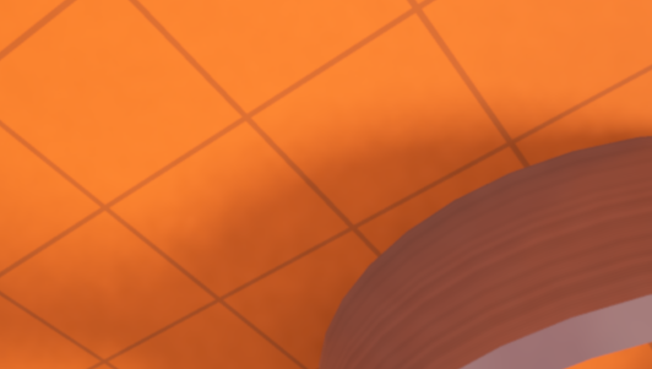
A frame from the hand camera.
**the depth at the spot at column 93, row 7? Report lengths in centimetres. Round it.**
About 8 centimetres.

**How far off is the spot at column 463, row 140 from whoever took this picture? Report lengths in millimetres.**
I'd say 97 millimetres.

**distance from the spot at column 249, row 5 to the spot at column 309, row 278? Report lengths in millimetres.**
Around 45 millimetres.

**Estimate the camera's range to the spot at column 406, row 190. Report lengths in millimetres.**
It's 102 millimetres away.

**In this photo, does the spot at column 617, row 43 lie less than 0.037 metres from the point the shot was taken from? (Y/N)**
N

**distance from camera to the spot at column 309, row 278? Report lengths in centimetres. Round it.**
Around 11 centimetres.

